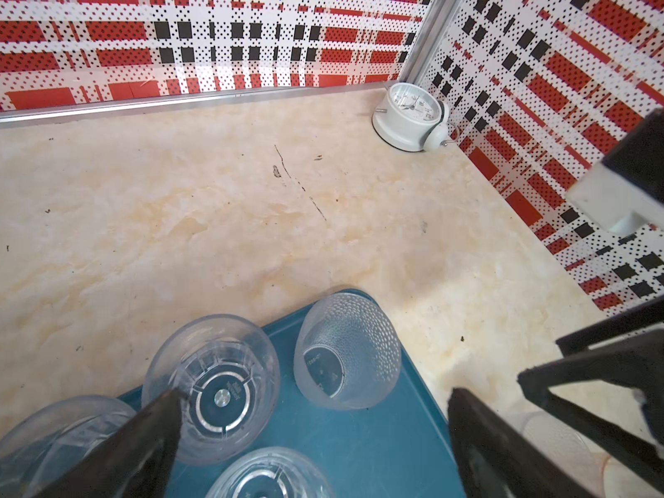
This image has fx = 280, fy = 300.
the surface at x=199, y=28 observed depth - 0.40 meters
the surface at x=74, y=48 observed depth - 0.34 meters
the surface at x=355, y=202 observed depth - 0.42 meters
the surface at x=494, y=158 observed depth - 0.59 meters
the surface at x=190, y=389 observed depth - 0.24 meters
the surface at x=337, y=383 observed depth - 0.29 meters
